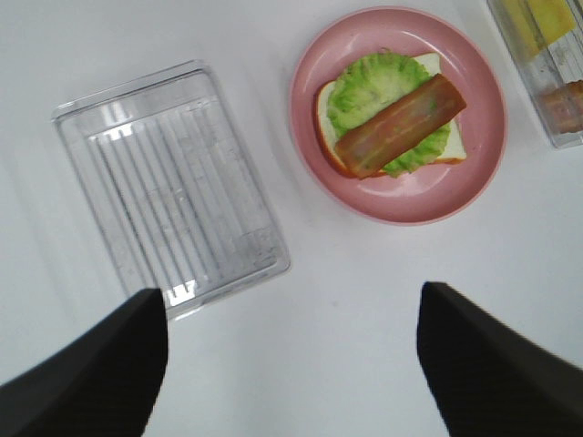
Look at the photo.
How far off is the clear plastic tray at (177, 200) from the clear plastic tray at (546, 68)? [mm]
369mm
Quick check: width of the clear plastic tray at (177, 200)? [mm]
144mm
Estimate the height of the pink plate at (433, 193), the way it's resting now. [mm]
30mm
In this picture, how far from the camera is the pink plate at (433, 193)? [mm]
434mm
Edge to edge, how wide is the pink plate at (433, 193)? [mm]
208mm
